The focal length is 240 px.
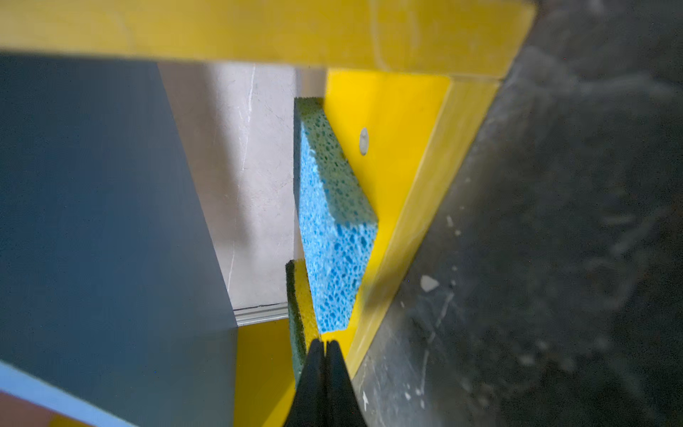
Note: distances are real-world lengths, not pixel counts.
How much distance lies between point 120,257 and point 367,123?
147 mm

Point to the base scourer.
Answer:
(307, 296)

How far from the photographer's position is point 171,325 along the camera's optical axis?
0.614ft

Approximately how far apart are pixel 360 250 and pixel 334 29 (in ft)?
0.220

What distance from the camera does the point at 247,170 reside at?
0.467m

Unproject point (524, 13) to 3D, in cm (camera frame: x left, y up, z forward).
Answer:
(-3.5, 3.4, 4.3)

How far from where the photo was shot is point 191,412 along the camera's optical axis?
0.701ft

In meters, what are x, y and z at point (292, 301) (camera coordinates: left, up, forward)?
(0.034, -0.084, 0.245)

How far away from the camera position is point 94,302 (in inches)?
4.37

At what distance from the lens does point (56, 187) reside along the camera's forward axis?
9.7 centimetres

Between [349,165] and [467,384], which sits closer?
[467,384]

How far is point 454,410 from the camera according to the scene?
71mm

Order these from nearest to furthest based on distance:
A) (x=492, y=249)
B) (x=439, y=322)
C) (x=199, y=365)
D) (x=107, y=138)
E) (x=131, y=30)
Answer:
(x=131, y=30), (x=492, y=249), (x=439, y=322), (x=107, y=138), (x=199, y=365)

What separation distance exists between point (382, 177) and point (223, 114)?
0.388 metres

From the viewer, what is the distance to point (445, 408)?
7.5 cm

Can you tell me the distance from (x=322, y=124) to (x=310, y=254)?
2.79 inches

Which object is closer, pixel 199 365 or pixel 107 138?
pixel 107 138

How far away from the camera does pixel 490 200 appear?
0.179ft
